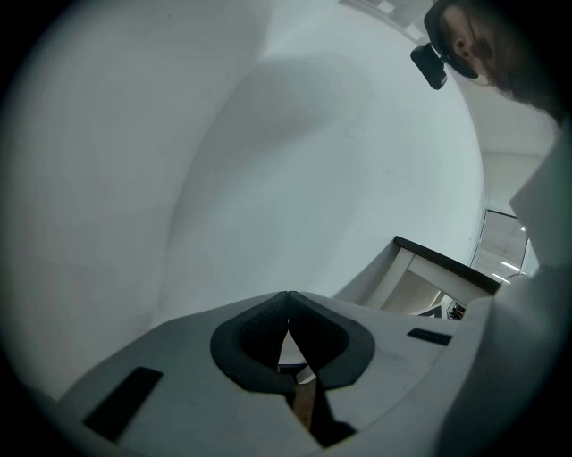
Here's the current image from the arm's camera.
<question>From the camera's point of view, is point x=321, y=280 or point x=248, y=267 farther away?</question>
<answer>Point x=321, y=280</answer>
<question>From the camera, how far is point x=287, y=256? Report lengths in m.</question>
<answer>About 0.302 metres</answer>
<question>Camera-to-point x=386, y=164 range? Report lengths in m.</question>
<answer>About 0.297 metres</answer>
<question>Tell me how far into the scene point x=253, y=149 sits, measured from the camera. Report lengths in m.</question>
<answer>About 0.235 metres</answer>
